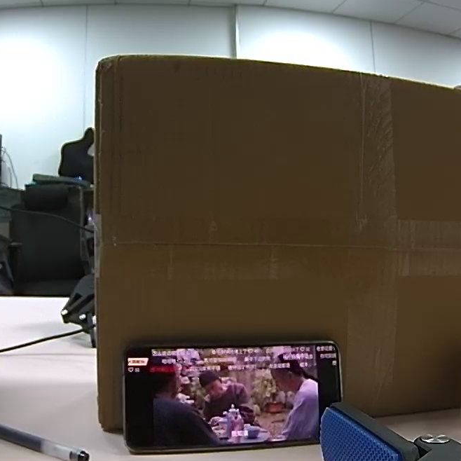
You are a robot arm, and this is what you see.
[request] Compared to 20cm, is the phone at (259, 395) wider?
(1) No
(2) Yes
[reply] 1
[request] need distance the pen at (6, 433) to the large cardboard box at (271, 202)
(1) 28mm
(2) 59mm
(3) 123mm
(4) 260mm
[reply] 4
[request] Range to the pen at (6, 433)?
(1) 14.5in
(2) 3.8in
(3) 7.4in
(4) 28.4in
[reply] 1
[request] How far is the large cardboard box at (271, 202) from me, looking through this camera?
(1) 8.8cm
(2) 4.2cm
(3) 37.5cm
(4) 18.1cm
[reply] 3
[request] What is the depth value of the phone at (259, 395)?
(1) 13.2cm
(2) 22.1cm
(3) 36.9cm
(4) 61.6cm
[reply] 3
